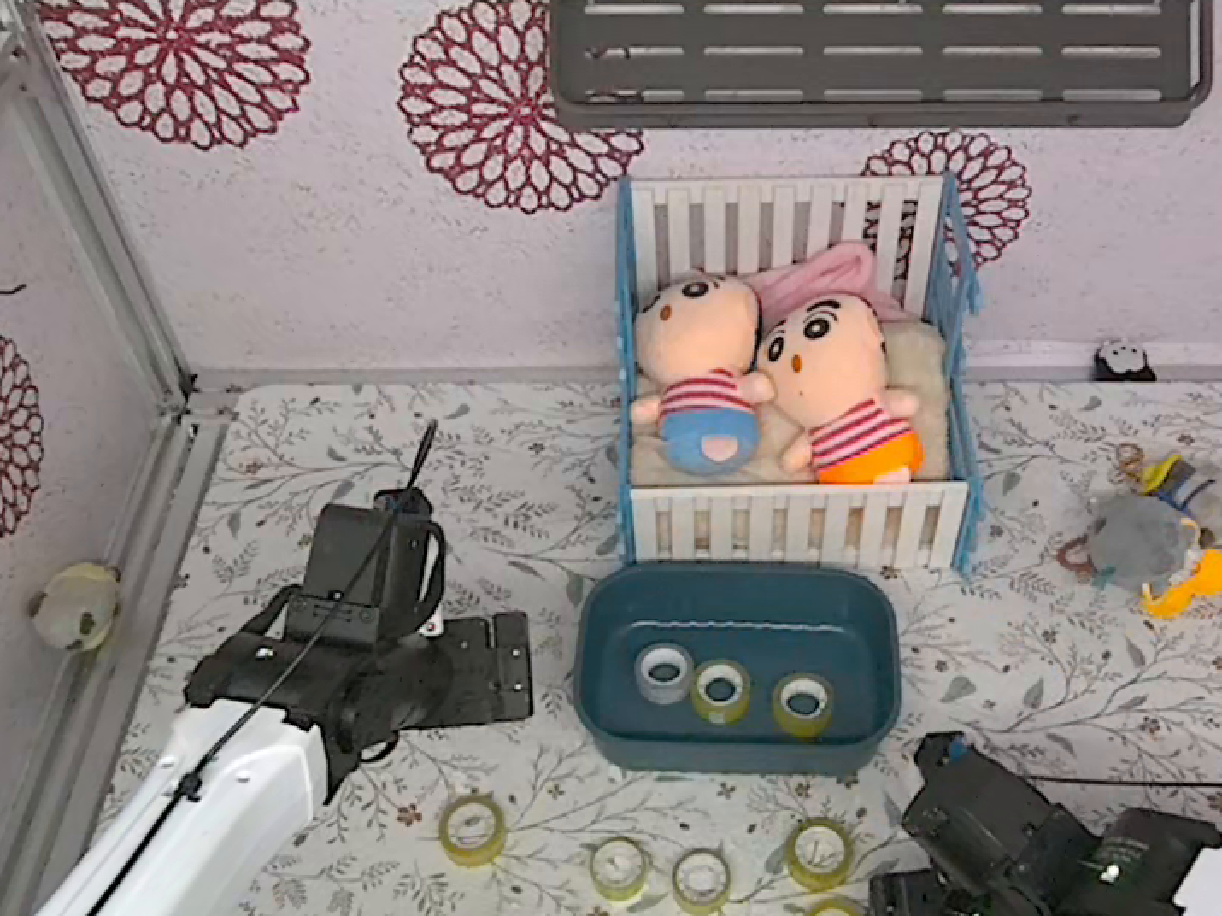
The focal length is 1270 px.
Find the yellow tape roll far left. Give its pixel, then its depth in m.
(472, 829), 0.945 m
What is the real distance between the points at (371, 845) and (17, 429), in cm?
44.9
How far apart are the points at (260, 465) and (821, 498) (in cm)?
52.7
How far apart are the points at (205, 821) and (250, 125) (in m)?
0.731
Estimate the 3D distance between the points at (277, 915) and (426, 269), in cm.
58.6
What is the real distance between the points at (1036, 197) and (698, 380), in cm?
36.0
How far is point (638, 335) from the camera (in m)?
1.090
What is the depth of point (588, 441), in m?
1.191
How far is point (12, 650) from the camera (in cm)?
101.7
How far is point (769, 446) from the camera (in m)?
1.101
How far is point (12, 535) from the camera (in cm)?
102.3
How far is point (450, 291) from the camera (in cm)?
121.0
